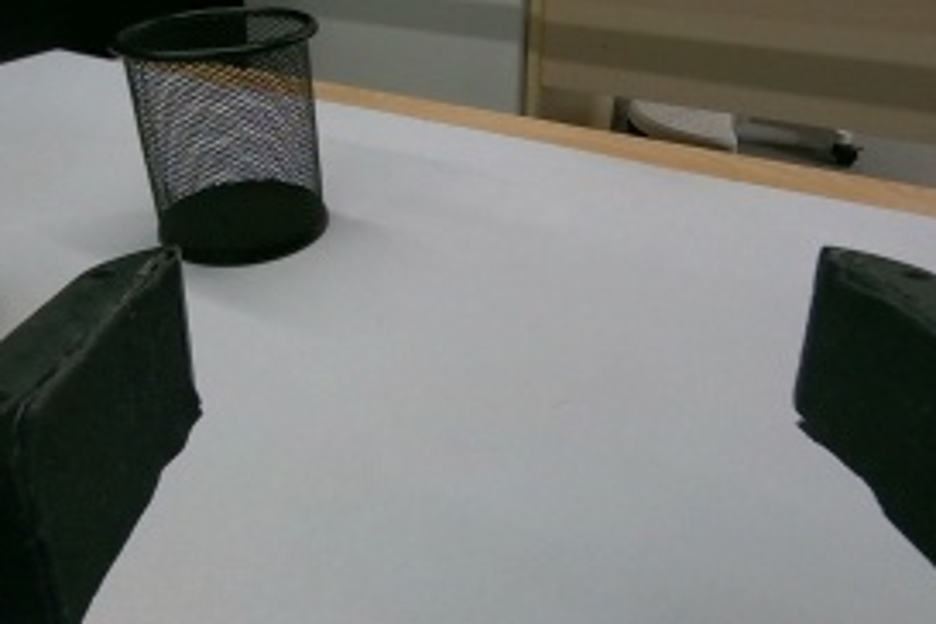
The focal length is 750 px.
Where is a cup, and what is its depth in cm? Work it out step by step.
Location: (221, 135)
Edge pixels: (142, 139), (317, 132)
Apparent span = √((317 − 142)² + (139 − 132)²) = 175 px
Real span ≈ 7.5 cm
Depth = focal length × real span ÷ apparent span = 750 × 7.5 ÷ 175 = 32.1 cm
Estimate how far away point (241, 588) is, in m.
0.191
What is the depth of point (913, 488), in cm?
8.0
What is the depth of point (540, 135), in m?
0.538
